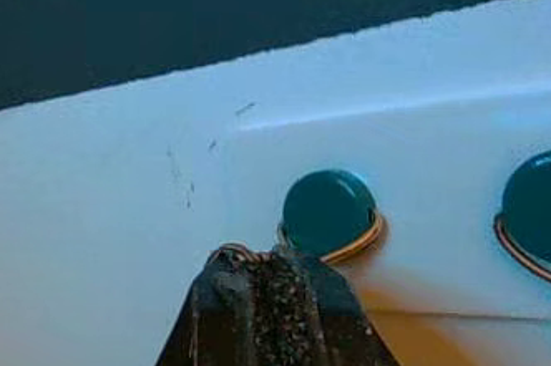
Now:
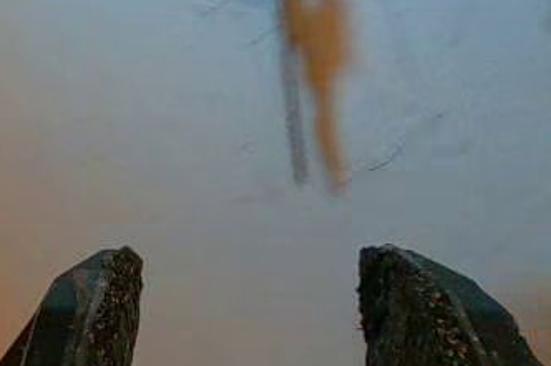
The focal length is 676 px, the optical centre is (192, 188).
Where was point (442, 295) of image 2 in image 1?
on the gripper
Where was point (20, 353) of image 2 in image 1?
on the gripper
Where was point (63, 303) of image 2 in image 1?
on the gripper
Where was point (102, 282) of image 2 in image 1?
on the gripper
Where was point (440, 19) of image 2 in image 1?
out of view
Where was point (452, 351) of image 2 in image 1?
on the gripper
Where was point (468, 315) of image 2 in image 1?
on the gripper
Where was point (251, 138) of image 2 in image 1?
out of view
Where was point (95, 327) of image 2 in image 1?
on the gripper
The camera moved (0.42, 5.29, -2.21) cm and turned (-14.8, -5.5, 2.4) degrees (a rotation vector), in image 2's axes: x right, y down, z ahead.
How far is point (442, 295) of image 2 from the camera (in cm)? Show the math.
In image 1: it moves with the camera, so can't triangulate
Depth by eye: about 8.8 cm
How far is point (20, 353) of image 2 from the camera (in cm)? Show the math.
In image 1: it moves with the camera, so can't triangulate
Depth by eye: about 8.1 cm
